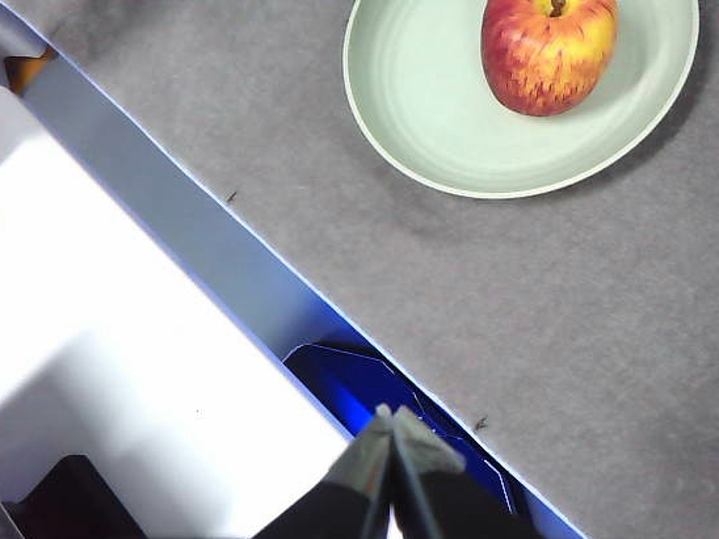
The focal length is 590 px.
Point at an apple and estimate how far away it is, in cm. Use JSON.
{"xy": [547, 49], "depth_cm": 28.7}
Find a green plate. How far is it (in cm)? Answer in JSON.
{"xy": [425, 108], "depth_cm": 37.3}
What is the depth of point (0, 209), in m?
0.444
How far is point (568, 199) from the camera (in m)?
0.340
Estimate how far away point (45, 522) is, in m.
0.393
